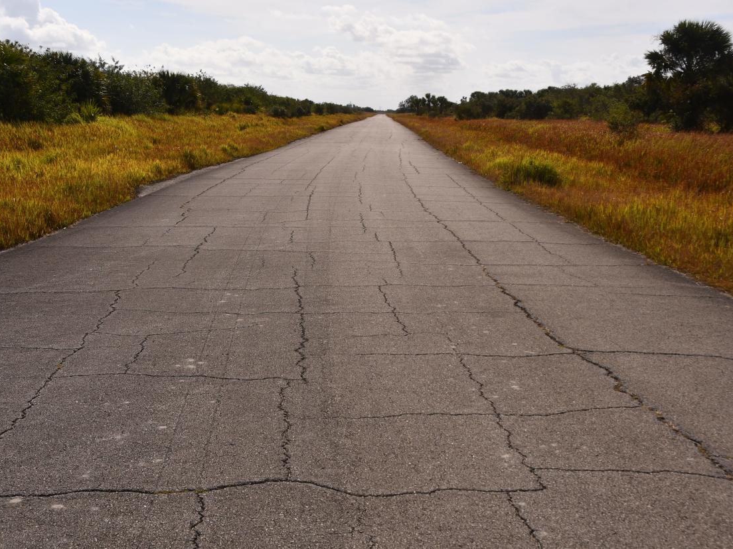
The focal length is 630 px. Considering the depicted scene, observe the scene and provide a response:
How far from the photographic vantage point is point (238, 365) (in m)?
4.51

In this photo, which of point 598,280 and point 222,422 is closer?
point 222,422

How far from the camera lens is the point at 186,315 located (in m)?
5.67

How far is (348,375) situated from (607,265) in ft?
15.2

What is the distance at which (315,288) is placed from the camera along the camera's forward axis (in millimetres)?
6541

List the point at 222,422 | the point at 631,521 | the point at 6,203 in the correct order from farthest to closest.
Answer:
1. the point at 6,203
2. the point at 222,422
3. the point at 631,521

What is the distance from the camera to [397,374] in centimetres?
437

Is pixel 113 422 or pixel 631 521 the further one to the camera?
pixel 113 422

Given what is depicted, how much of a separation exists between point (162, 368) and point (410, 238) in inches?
206

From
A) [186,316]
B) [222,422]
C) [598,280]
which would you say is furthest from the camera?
[598,280]

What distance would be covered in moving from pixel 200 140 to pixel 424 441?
24.3 m

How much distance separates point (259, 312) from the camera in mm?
5741

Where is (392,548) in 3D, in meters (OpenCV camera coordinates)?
(0.11, 1.11, 2.57)

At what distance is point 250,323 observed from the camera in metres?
5.46

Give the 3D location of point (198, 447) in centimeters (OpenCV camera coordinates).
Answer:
(-89, 92, 338)

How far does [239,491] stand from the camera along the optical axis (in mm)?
2969

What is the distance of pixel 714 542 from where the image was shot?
2.58 meters

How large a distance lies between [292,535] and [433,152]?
83.8 ft

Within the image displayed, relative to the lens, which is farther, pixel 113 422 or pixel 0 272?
pixel 0 272

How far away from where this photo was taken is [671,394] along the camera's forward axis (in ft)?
13.2

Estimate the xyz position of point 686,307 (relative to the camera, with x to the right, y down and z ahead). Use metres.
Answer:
(3.07, 0.32, 5.96)

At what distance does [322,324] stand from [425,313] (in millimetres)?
991

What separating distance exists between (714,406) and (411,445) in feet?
6.44
